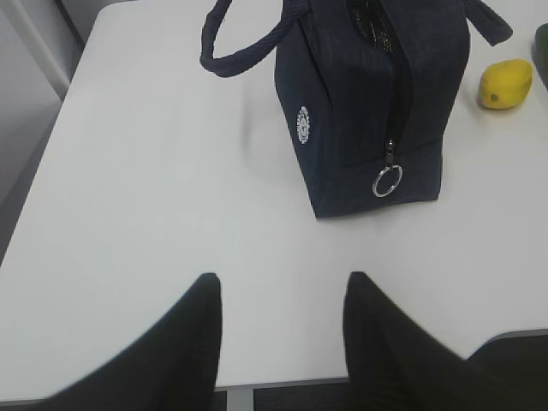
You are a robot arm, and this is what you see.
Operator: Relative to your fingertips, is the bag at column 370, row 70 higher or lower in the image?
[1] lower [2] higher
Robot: 2
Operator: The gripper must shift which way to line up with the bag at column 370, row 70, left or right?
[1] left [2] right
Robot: 2
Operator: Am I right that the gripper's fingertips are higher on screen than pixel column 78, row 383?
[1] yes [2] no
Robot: 1
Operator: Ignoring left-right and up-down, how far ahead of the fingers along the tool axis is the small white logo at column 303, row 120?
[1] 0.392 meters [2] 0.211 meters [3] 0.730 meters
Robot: 2
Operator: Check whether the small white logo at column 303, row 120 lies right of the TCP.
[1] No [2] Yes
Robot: 2
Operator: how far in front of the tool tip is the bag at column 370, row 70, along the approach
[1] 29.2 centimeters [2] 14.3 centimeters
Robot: 2
